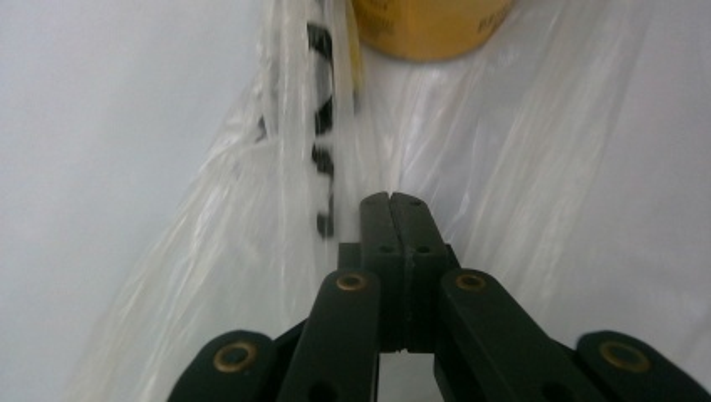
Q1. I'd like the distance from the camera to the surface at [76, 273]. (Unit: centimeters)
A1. About 12.5 centimetres.

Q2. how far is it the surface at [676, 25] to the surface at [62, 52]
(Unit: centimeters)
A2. About 22.9 centimetres.

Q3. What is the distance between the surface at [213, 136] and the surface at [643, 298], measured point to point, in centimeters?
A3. About 13.6 centimetres.

